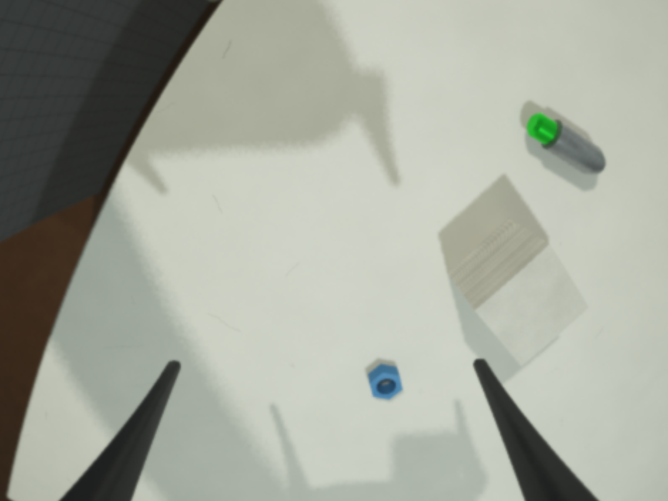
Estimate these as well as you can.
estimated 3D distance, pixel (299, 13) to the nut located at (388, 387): 22.3 centimetres.
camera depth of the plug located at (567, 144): 20.1 centimetres.
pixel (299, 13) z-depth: 19.3 centimetres.
